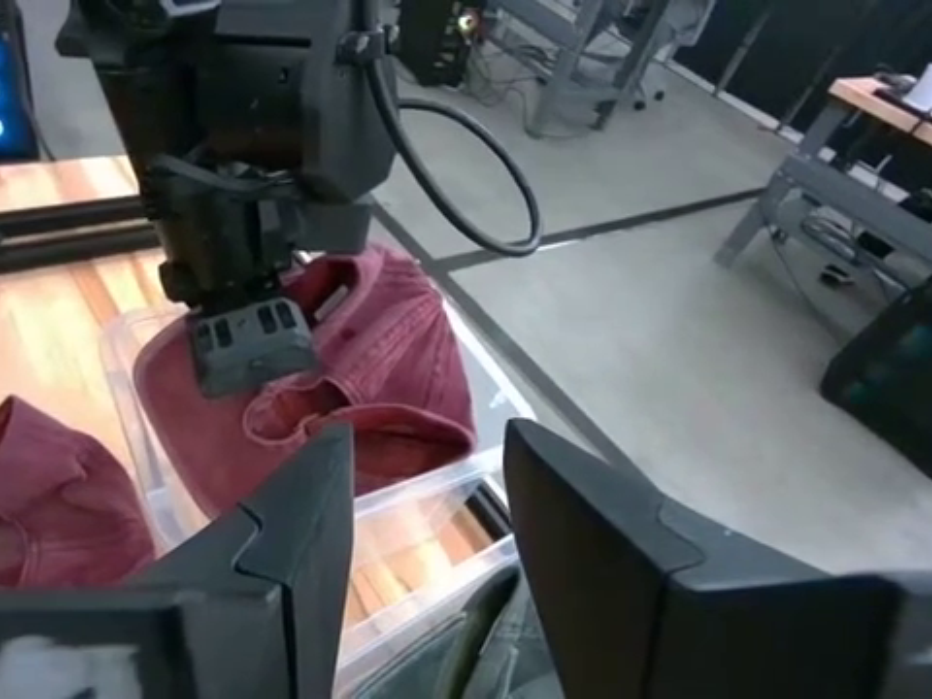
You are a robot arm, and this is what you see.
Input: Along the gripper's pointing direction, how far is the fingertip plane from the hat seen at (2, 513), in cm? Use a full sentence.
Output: The forward offset of the hat seen at (2, 513) from the gripper's fingertips along the gripper's pointing direction is 26.3 cm.
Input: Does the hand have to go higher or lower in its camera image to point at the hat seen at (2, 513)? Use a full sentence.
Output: In this camera frame, the fingers aim at the hat seen at (2, 513) once they move down.
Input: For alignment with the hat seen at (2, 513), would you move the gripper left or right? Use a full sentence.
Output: The hat seen at (2, 513) lies to the gripper's left.
